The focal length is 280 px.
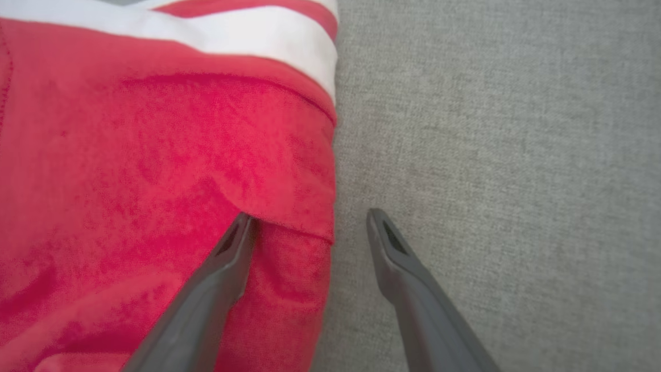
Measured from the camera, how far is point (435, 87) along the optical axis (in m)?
0.118

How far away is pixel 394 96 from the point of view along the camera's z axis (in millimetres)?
122

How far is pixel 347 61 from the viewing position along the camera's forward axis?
0.132 metres

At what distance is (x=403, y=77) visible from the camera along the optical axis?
0.406 feet

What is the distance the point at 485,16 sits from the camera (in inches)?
4.84

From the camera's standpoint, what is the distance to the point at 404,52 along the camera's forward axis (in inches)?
5.01

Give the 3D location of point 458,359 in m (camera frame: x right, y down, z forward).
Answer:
(0.026, 0.035, 0.053)

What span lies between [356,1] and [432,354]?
14.7 centimetres

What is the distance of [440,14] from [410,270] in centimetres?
11.4

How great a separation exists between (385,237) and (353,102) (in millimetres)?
65

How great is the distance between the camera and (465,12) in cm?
12.6

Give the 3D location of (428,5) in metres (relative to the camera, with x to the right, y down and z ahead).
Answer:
(0.044, -0.080, 0.130)

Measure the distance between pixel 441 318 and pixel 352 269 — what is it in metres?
0.046

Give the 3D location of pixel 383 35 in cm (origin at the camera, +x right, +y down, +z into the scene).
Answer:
(2.4, -6.8, 13.2)

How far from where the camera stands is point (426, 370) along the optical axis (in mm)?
56

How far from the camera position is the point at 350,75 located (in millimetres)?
130
